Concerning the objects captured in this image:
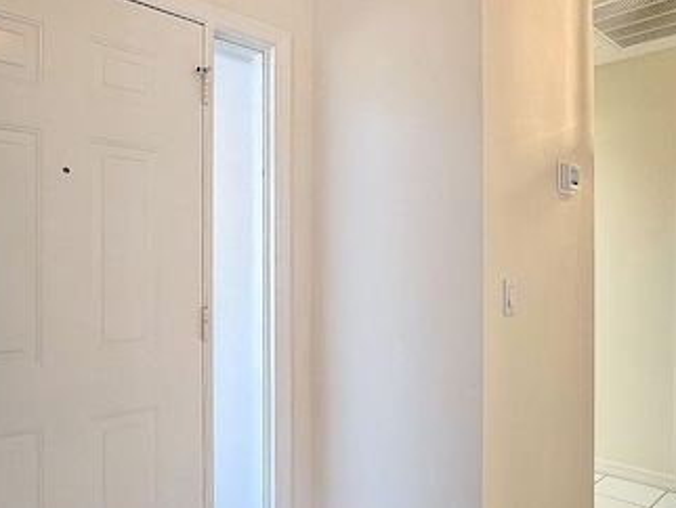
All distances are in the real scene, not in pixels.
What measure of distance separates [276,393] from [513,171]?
1.19 metres

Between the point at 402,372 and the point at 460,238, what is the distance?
53 centimetres

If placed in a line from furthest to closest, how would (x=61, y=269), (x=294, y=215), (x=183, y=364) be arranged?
(x=294, y=215), (x=183, y=364), (x=61, y=269)

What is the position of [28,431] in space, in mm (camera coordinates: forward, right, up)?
(1511, -876, -502)

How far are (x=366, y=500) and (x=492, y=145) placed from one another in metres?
1.36

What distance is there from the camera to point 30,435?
4.97ft

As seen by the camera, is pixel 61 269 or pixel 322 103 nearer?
pixel 61 269

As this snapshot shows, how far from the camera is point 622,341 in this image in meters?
3.38

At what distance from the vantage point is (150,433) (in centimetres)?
178

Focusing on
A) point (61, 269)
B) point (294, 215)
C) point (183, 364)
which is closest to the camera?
point (61, 269)

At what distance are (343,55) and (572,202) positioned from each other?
108 cm

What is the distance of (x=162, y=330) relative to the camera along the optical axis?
1815 mm

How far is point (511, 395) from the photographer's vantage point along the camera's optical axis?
191cm

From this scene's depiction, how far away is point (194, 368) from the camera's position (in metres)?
1.90

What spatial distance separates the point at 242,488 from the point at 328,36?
184 cm

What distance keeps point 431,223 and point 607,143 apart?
7.13 feet

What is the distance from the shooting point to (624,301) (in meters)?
3.39

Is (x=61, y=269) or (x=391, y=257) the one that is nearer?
(x=61, y=269)

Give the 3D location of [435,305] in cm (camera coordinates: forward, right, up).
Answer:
(190, 32, -18)

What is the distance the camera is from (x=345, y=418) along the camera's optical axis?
7.09ft

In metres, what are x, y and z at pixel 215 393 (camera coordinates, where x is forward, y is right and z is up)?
(2.10, -0.48, -0.54)

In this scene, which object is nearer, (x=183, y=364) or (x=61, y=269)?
(x=61, y=269)

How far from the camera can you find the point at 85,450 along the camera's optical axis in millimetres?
1626
